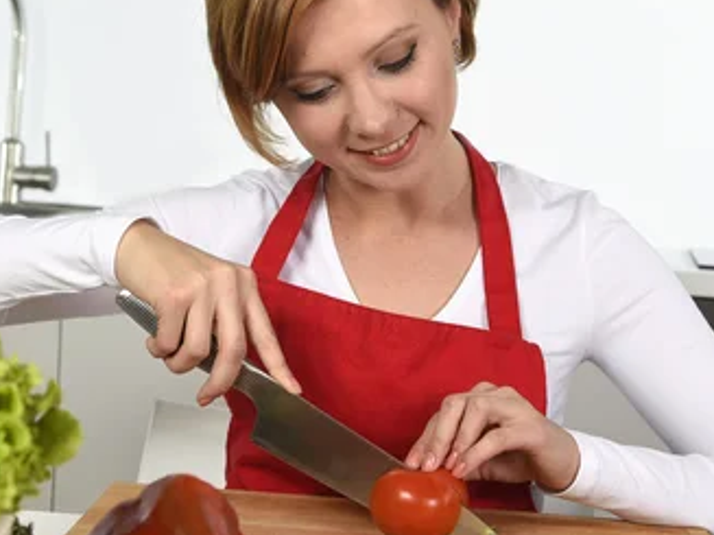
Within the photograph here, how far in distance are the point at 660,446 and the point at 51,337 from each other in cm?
109

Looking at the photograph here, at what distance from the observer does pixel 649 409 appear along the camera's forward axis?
147 cm

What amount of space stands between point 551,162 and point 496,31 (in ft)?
0.97

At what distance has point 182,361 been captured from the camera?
1148mm

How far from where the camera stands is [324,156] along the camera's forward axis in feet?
4.70

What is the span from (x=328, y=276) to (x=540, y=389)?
299 mm

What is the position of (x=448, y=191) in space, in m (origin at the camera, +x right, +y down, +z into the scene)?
(0.11, -0.09, 1.59)

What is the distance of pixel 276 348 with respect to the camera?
44.7 inches

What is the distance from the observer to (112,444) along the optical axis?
2.28 meters

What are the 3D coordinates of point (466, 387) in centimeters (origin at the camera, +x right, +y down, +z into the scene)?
(12, 13, 140)

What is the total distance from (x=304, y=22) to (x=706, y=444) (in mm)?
627

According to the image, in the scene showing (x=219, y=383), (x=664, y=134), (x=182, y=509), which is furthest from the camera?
(x=664, y=134)

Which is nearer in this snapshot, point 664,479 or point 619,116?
point 664,479

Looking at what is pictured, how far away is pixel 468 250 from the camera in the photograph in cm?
154

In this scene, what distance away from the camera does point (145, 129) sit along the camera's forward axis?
110 inches

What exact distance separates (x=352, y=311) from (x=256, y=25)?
12.8 inches

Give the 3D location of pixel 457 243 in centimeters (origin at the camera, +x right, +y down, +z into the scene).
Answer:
(12, -3, 155)

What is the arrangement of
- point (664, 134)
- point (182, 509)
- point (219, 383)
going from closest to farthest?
point (182, 509) → point (219, 383) → point (664, 134)

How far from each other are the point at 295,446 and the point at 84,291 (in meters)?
0.43

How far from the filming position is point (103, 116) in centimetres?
281

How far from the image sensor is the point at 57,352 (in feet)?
7.50

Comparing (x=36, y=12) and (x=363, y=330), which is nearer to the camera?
(x=363, y=330)

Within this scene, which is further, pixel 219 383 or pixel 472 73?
pixel 472 73
